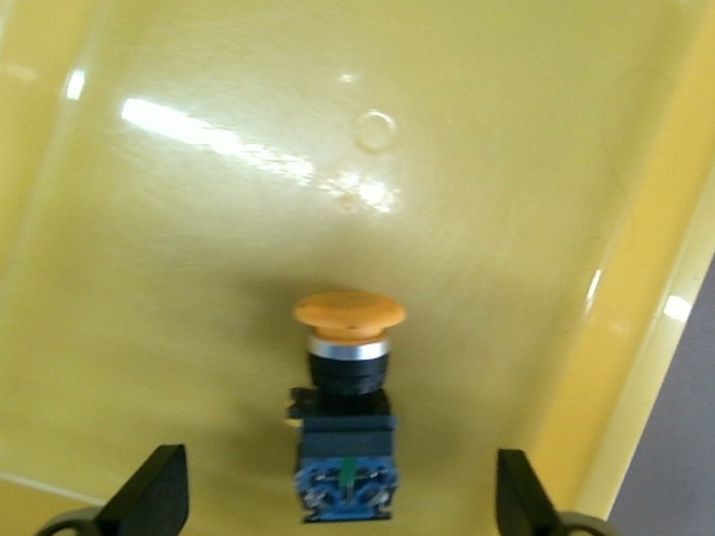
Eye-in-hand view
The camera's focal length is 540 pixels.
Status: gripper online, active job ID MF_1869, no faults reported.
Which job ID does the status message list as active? MF_1869
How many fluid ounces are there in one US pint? 16 fluid ounces
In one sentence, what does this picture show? It shows an orange-capped push button lying in a yellow plastic container, with two dark gripper fingers at the bottom of the frame.
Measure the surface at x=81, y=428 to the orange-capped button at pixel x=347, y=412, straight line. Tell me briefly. Approximately 0.102 m.
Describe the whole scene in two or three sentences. A push button with an orange mushroom-shaped cap, a silver ring and a black and blue body lies in a shiny yellow plastic container. Two dark gripper fingers reach in from the bottom of the view, one on each side of the button. A grey surface is visible beyond the container's edge on the right.
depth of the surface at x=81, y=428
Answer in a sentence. It's 0.208 m away.
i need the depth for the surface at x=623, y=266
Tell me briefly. Roughly 0.213 m.
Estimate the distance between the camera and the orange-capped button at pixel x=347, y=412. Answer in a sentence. The camera is 0.191 m from the orange-capped button at pixel x=347, y=412.
